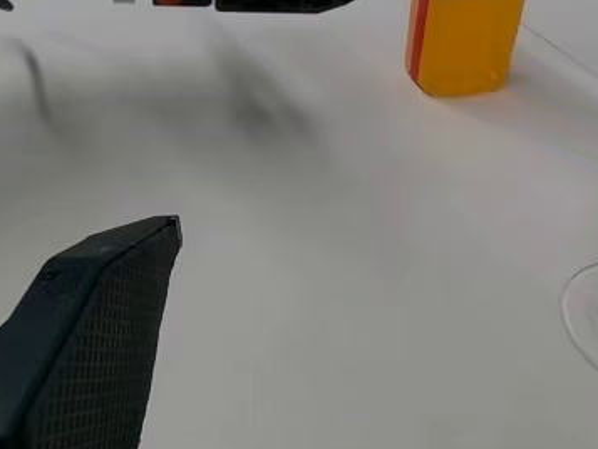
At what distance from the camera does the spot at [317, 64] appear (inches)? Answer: About 15.5 in.
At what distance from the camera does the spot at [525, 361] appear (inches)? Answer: About 9.3 in.
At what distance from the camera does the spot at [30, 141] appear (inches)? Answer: About 13.1 in.
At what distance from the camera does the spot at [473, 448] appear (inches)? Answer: About 8.3 in.
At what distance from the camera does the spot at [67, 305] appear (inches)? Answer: About 2.9 in.
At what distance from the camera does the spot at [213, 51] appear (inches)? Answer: About 15.8 in.
